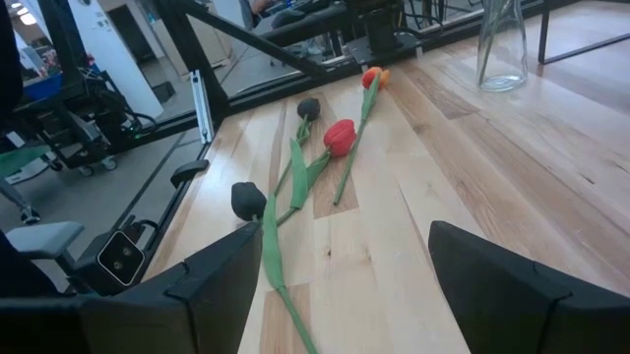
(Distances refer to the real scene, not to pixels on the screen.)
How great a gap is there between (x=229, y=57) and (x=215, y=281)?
6.137 m

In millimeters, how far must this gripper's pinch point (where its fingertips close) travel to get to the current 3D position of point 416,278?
144

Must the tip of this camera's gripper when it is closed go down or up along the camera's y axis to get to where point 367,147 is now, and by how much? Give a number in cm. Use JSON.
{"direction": "up", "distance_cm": 5.6}

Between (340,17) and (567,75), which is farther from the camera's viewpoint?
(340,17)

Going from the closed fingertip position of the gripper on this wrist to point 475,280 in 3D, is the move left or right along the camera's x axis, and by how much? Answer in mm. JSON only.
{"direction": "right", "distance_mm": 30}

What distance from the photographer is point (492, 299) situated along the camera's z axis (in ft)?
0.245

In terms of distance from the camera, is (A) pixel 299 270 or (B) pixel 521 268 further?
(A) pixel 299 270

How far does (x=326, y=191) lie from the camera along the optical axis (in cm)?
34.8

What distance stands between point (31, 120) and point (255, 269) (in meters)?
4.056

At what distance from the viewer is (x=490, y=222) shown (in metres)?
0.247

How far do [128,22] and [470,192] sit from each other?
5.789 m

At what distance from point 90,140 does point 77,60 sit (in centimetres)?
303.6

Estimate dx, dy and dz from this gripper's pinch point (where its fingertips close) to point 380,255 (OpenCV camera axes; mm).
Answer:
(41, 43, 146)

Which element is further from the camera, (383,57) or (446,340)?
(383,57)

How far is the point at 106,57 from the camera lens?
344.5cm

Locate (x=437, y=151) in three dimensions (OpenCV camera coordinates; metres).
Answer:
(0.131, -0.028, 0.344)

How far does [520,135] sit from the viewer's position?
1.059 ft

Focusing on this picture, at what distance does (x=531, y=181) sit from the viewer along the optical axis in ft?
0.880

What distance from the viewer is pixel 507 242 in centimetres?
22.8

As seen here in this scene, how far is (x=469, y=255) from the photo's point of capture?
83 mm

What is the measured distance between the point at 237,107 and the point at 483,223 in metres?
0.550

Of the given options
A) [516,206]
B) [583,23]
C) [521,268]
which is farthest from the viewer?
[583,23]

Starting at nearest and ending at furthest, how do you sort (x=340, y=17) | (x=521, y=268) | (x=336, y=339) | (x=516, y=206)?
1. (x=521, y=268)
2. (x=336, y=339)
3. (x=516, y=206)
4. (x=340, y=17)

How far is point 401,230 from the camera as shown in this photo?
268 mm

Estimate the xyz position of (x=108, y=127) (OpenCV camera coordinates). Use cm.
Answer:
(-44.7, -11.0, 68.4)

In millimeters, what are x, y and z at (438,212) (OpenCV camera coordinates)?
(105, 30, 272)

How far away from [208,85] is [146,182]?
7.826ft
